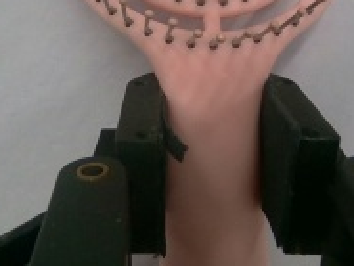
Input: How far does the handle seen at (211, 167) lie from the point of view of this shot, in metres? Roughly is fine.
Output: 0.09
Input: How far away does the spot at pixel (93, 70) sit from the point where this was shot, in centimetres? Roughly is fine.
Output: 11
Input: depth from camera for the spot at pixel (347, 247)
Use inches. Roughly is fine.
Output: 3
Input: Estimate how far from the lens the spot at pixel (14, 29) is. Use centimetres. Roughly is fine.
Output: 11
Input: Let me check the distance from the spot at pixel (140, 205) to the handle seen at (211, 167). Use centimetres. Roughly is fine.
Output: 2
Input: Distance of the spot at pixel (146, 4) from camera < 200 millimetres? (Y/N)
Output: Y
